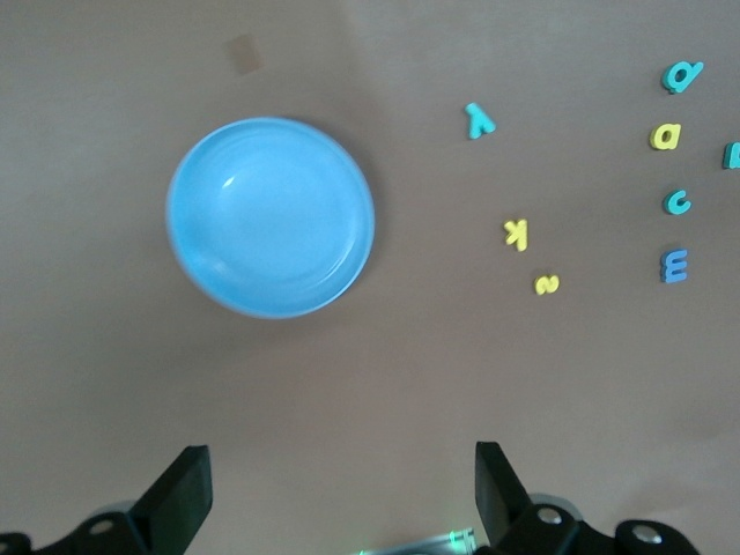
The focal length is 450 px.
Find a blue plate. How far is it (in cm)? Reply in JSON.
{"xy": [271, 219], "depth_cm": 45.5}
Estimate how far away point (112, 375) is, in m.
0.515
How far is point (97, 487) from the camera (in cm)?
57.0
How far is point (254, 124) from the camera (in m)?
0.409
